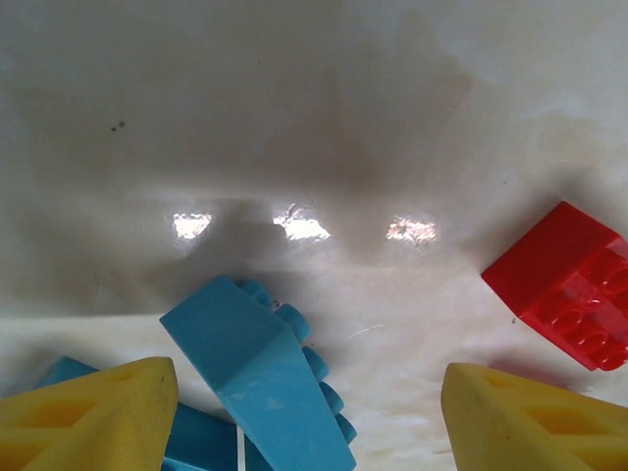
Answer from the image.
If the camera were centred on the blue brick near (x=242, y=347) and should pan to centre the red lego near (x=561, y=279), which pan direction would be an error, left or right?
Left
Which sits closer to the frame's left border: the blue brick near (x=242, y=347) or the red lego near (x=561, y=279)?
The blue brick
